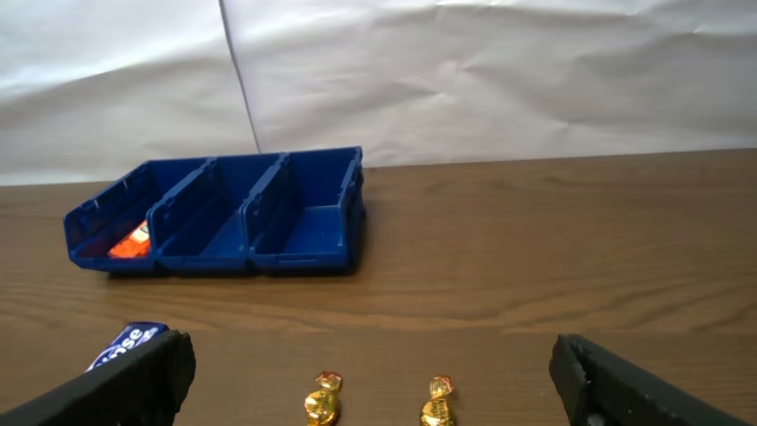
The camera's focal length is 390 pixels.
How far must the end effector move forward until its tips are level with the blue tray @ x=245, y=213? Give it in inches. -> Approximately 10.0in.
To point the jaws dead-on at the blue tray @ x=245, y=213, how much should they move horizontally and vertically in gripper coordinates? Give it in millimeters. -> It's 131mm to the left and 100mm down in the gripper's frame.
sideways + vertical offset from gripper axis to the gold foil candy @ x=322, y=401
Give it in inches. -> It's 1.5in to the left and 6.3in down.
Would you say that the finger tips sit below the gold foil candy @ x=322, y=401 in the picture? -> No.
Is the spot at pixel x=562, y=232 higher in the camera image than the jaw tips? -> Yes.
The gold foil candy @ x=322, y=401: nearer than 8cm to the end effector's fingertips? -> no
